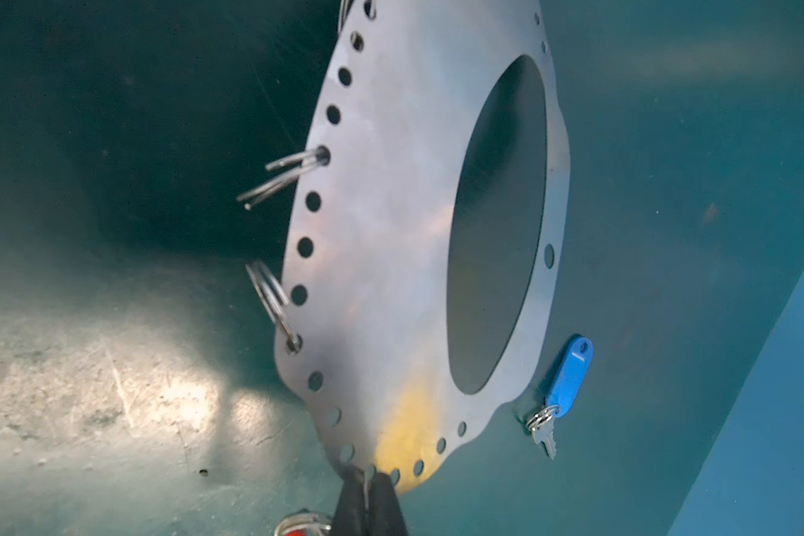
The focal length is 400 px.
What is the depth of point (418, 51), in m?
0.115
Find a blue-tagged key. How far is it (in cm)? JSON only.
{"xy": [580, 350], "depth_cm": 24.8}
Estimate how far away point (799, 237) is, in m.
0.401
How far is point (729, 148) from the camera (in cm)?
26.7
